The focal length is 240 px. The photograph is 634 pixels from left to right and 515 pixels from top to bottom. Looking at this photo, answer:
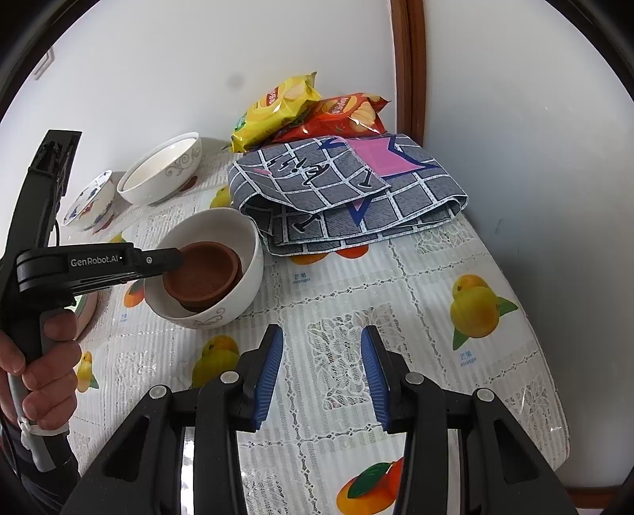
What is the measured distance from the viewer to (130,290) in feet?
0.858

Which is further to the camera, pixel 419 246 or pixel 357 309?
pixel 419 246

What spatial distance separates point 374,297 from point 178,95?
54.4 cm

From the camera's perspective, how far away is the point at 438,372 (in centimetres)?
17.1

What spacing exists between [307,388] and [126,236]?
0.397 meters

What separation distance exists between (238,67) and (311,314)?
493 millimetres

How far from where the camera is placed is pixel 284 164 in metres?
0.297

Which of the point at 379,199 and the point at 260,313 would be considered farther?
the point at 379,199

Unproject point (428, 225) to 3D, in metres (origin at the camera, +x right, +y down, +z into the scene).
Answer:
(0.113, -0.047, 0.240)

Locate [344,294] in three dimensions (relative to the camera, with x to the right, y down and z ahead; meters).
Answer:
(0.021, 0.023, 0.224)

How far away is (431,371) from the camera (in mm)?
172

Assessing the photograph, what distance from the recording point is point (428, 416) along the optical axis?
0.055 m

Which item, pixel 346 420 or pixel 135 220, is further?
pixel 135 220

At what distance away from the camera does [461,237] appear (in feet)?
0.791

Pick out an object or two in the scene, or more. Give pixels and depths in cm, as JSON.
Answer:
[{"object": "white bowl", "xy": [214, 317], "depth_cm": 17.2}, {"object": "brown bowl", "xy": [202, 273], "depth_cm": 20.4}]

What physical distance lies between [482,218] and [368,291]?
32.2 centimetres

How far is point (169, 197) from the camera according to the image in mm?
378

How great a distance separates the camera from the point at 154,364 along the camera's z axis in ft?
0.660
